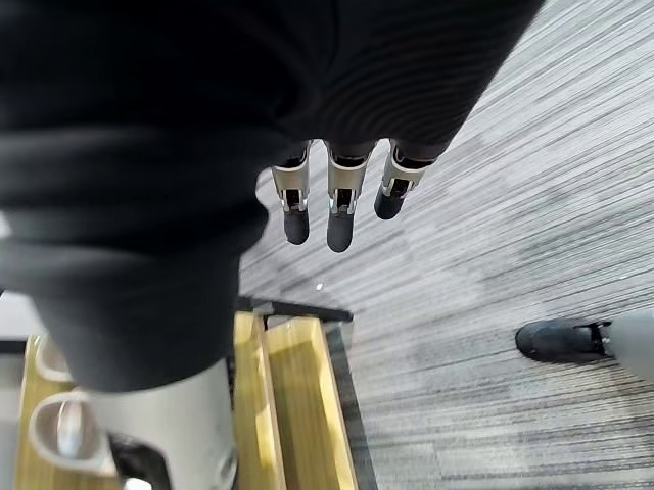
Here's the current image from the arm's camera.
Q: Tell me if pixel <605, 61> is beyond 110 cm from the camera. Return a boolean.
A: False
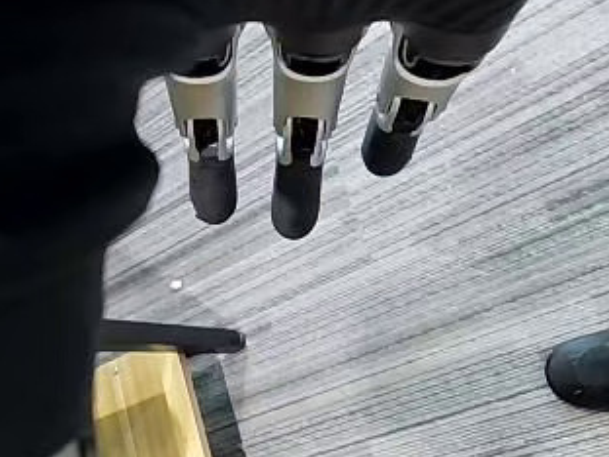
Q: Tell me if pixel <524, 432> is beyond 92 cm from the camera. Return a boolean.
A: False
